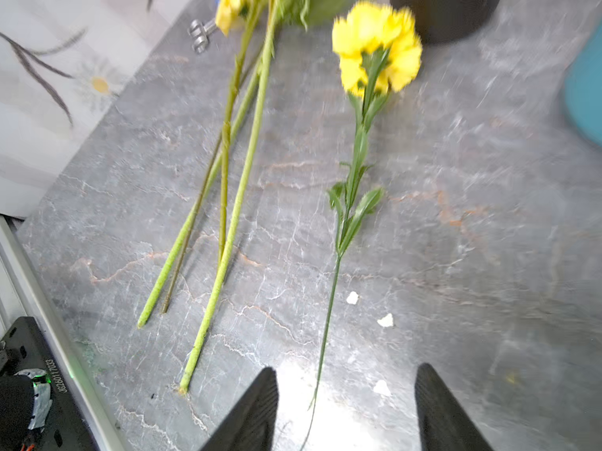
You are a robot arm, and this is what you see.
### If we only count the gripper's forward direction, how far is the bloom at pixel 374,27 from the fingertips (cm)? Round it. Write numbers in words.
seventeen centimetres

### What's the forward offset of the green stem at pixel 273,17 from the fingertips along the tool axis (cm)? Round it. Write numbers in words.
thirty centimetres

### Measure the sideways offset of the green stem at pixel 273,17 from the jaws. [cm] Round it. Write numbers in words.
eight centimetres to the left

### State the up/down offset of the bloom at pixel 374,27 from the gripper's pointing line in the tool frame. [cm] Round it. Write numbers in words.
twelve centimetres up

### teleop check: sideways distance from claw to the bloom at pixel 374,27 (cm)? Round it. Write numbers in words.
two centimetres to the right

